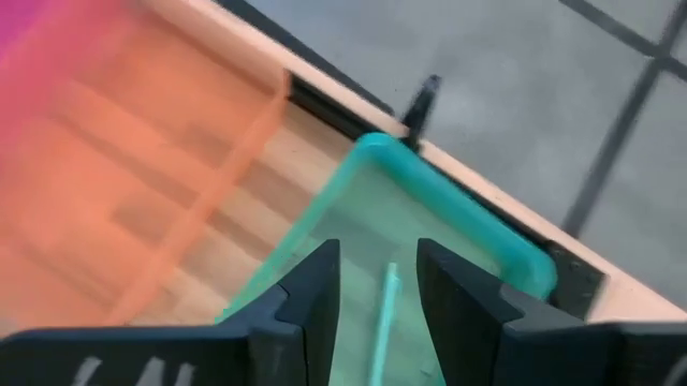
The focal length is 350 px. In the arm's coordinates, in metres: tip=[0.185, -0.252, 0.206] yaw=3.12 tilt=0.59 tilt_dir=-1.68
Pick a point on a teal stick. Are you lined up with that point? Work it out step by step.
Teal stick: pixel (383, 311)
Spot straight below the gripper: (346, 266)
Error right in the picture ≈ 0.034 m
Error up in the picture ≈ -0.038 m
Picture right, in the arm's axes = (cos(yaw), sin(yaw)) = (cos(3.12), sin(3.12)) = (-1.000, 0.022)
Picture up, in the arm's axes = (-sin(yaw), cos(yaw)) = (-0.022, -1.000)
Move = error right * picture right + error up * picture up = 0.034 * (-1.000, 0.022) + (-0.038) * (-0.022, -1.000) = (-0.033, 0.039) m
New position = tip + move = (0.185, -0.252) + (-0.033, 0.039) = (0.152, -0.213) m
Length of the move = sqrt((-0.033)^2 + 0.039^2) = 0.051 m
Lined up (within 0.02 m)? 0.051 >= 0.02, so no
